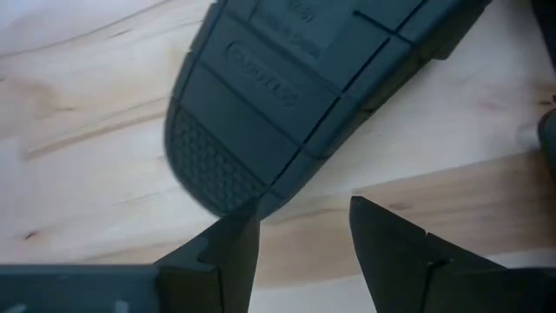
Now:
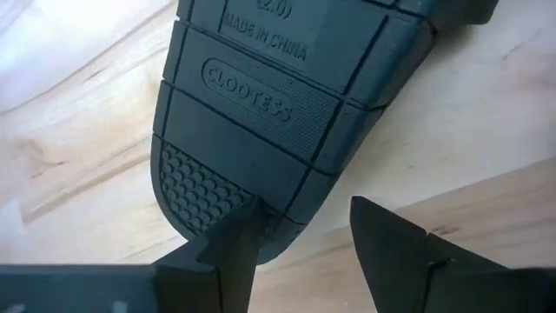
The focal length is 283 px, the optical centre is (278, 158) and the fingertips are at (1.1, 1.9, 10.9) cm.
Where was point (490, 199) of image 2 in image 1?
[437, 186]
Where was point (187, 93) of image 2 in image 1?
[208, 66]
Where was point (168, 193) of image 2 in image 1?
[177, 152]
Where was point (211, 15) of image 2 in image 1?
[245, 5]
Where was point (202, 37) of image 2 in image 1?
[233, 22]
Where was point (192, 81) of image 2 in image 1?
[216, 57]
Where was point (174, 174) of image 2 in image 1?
[183, 136]
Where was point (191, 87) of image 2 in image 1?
[213, 62]
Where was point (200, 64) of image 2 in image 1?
[226, 44]
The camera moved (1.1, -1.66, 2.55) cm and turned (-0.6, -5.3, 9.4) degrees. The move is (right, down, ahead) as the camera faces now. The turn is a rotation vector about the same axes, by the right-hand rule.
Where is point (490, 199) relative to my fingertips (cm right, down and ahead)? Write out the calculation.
In image 1: (437, 186)
Lens distortion: small
Corrected for the turn = (437, 186) rotated by (0.6, 5.3, -9.4) degrees = (476, 154)
Parallax in y = 154 − 199 = -45 px
Pixels from centre = 154 − 158 = -4 px
Depth = (focal length × move down − pixels from centre × move ahead) ÷ parallax = (283 × (-1.66) − (-4) × 2.55) ÷ (-45) = (-469.78 − (-10.2)) ÷ (-45) = -459.58 ÷ (-45) = 10.2 cm
Right of the camera = (x − centre x) × depth ÷ focal length = (490 − 278) × 10.2 ÷ 283 = 7.6 cm
Down from the camera = (y − centre y) × depth ÷ focal length = (199 − 158) × 10.2 ÷ 283 = 1.5 cm
From the fingertips = (right, down, depth) − fingertips = (7.6, 1.5, 10.2) − (1.1, 1.9, 10.9) = (6.5, -0.4, -0.7) cm
Between the fingers? no
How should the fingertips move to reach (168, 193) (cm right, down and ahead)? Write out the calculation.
In image 1: (177, 152)
Lens distortion: small
Corrected for the turn = (177, 152) rotated by (0.6, 5.3, -9.4) degrees = (206, 163)
Parallax in x = 206 − 168 = 38 px
Pixels from centre = 206 − 278 = -72 px
Depth = (focal length × move right − pixels from centre × move ahead) ÷ parallax = (283 × 1.1 − (-72) × 2.55) ÷ 38 = (311.3 − (-183.6)) ÷ 38 = 494.9 ÷ 38 = 13.0 cm
Right of the camera = (x − centre x) × depth ÷ focal length = (168 − 278) × 13.0 ÷ 283 = -5.1 cm
Down from the camera = (y − centre y) × depth ÷ focal length = (193 − 158) × 13.0 ÷ 283 = 1.6 cm
From the fingertips = (right, down, depth) − fingertips = (-5.1, 1.6, 13.0) − (1.1, 1.9, 10.9) = (-6.2, -0.3, 2.1) cm
Between the fingers? no
